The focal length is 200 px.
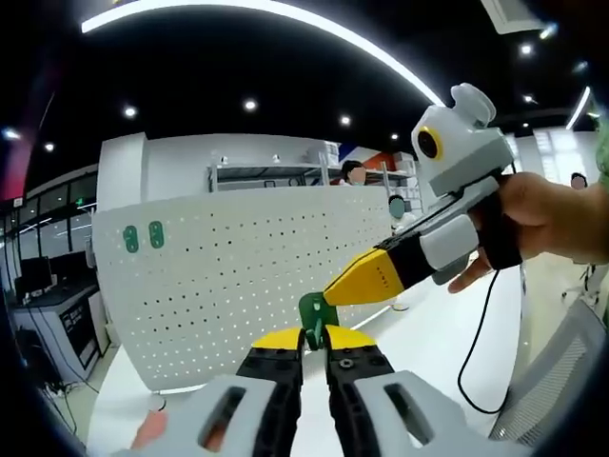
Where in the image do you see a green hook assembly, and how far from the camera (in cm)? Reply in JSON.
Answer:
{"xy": [312, 314], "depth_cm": 12.2}

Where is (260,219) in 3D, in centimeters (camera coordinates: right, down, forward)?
(-9.1, -2.5, 36.2)

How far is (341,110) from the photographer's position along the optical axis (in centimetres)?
307.9

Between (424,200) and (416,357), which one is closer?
(416,357)

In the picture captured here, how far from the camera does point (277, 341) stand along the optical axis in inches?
3.31

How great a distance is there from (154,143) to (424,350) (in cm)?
337.8

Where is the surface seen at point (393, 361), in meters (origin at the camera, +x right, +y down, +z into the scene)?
(0.169, 0.259, 0.320)

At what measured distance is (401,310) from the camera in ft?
1.712

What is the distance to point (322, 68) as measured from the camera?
199.1cm

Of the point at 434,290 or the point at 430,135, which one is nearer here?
the point at 430,135

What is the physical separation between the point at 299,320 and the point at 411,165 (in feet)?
17.584

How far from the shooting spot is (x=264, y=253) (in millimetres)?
365

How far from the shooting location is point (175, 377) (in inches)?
9.78

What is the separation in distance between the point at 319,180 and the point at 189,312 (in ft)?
10.894

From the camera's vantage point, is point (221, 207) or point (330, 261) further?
point (330, 261)

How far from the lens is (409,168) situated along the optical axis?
4494 mm

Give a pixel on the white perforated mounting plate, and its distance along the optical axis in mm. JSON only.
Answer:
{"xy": [238, 276], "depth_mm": 337}

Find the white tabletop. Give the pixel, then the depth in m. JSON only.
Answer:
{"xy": [419, 333], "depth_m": 0.386}

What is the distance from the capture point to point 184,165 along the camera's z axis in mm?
2304

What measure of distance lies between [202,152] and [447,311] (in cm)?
312.2
